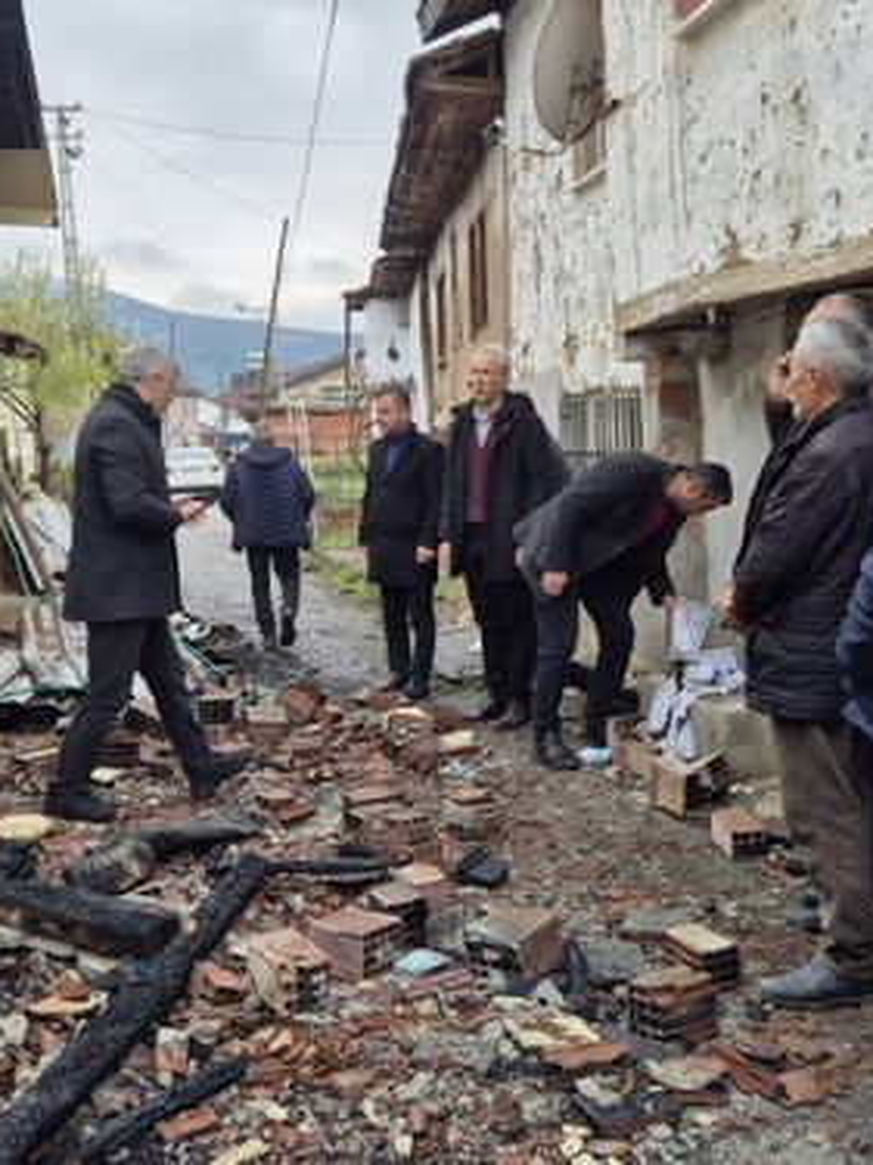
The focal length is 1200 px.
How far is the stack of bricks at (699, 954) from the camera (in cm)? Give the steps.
Opposite edges: (665, 929), (740, 981)
Real size ~ 28.8 cm
Apparent size = sqrt((740 - 665)**2 + (981 - 929)**2) = 91 px
Distance = focal length * real size / apparent size = 1200 * 28.8 / 91 = 379.8 cm
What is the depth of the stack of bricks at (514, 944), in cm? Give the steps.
Opposite edges: (464, 942), (565, 942)
Real size ~ 33.1 cm
Apparent size = 565 - 464 = 101 px
Distance = focal length * real size / apparent size = 1200 * 33.1 / 101 = 393.3 cm
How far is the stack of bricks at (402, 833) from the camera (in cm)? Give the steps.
Opposite edges: (362, 834), (440, 834)
Real size ~ 33.0 cm
Apparent size = 440 - 362 = 78 px
Distance = focal length * real size / apparent size = 1200 * 33.0 / 78 = 507.7 cm
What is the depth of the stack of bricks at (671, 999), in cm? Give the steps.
Opposite edges: (625, 1003), (718, 1003)
Real size ~ 27.1 cm
Apparent size = 718 - 625 = 93 px
Distance = focal length * real size / apparent size = 1200 * 27.1 / 93 = 349.7 cm
